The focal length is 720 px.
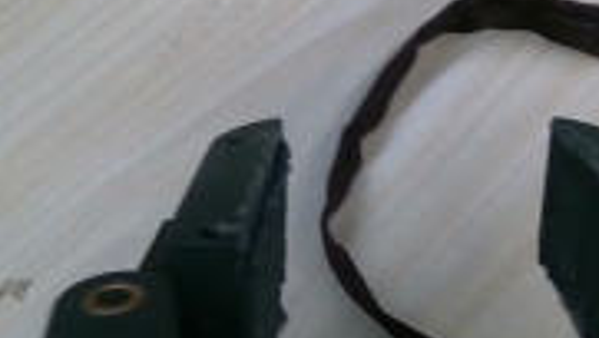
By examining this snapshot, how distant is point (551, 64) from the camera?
0.161m

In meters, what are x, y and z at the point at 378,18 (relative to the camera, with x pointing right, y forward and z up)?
(0.020, 0.172, 0.037)

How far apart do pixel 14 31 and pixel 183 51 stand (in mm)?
46

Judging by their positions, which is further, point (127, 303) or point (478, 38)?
point (478, 38)

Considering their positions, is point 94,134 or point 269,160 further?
point 94,134

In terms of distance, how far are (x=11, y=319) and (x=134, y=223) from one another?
3.3 centimetres

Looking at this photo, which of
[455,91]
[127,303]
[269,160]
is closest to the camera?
[127,303]

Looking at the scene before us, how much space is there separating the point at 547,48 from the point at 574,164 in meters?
0.082

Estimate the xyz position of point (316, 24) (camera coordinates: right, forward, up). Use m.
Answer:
(0.004, 0.174, 0.035)

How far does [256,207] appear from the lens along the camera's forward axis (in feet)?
0.273

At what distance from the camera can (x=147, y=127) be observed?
6.81 inches

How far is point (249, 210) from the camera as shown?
0.268 feet

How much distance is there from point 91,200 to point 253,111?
0.042m

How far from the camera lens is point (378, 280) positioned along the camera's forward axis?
15.3 centimetres

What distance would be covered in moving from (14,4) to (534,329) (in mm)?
150

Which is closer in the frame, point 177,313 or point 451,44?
point 177,313

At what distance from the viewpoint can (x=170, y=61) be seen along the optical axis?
17.7cm

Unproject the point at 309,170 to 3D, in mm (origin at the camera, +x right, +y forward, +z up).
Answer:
(3, 163, 0)

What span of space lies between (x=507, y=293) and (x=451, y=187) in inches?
1.00

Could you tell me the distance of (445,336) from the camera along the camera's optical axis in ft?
0.484

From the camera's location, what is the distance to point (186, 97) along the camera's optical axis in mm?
174

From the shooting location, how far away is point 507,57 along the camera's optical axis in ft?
0.536

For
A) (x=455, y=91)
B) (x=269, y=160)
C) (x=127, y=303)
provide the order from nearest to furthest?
(x=127, y=303)
(x=269, y=160)
(x=455, y=91)
